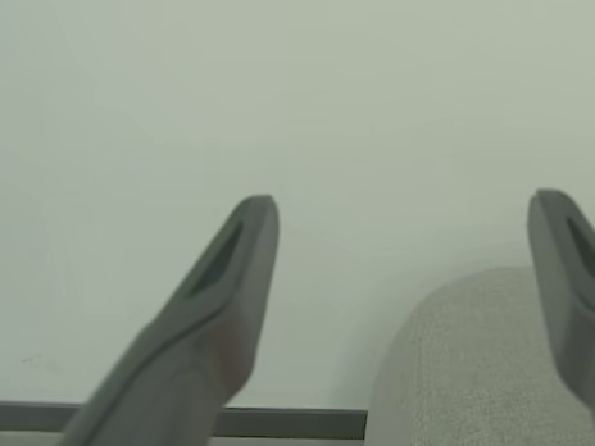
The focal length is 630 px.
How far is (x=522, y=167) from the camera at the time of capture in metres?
0.499

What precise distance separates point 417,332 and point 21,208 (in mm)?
387

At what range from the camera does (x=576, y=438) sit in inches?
11.57

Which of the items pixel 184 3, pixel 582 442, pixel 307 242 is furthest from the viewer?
pixel 307 242

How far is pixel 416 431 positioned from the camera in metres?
0.347

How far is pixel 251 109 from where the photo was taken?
1.673ft

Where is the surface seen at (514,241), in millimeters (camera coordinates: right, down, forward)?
(192, 17, 540)

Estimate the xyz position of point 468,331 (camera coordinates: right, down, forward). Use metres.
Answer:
(0.106, 0.067, 0.384)

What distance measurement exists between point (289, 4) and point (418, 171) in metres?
0.169

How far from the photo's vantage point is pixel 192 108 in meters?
0.518

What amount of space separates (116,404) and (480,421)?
287 millimetres

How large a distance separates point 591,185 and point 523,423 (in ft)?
0.859

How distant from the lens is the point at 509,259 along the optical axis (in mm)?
551

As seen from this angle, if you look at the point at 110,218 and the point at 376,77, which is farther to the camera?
the point at 110,218

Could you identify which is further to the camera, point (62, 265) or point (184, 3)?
point (62, 265)

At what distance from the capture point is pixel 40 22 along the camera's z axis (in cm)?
49.8

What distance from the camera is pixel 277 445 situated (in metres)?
0.733

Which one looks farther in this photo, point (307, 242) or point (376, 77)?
point (307, 242)

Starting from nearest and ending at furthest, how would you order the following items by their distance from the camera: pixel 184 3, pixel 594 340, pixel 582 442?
1. pixel 594 340
2. pixel 582 442
3. pixel 184 3

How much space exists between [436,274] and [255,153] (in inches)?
7.81

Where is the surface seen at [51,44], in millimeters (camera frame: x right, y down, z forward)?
(-189, -140, 507)

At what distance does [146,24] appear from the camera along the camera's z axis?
48.6 centimetres
